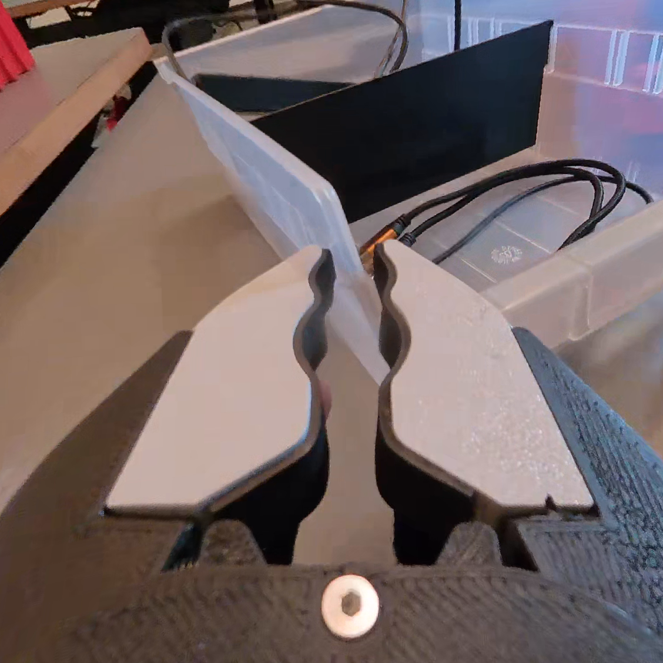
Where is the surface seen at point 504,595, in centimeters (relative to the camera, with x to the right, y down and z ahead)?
(1.9, 2.8, 5.3)

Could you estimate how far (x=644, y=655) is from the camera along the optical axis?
0.161ft

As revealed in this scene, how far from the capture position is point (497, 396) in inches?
3.17

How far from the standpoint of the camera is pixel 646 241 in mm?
145

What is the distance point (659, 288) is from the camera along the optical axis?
16.4cm

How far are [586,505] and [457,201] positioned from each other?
23.9 cm

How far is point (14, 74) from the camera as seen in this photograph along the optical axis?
0.536 meters

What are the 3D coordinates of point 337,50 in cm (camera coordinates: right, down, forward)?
(0.5, -20.2, 31.6)

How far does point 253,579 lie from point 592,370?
188 millimetres

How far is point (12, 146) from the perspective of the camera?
37.5 cm

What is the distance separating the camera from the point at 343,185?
0.888ft

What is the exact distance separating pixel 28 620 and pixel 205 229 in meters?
0.307

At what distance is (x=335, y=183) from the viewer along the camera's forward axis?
26.7cm

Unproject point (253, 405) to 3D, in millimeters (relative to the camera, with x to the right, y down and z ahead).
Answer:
(-12, 11, 81)

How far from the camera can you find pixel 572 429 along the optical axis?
2.95 inches
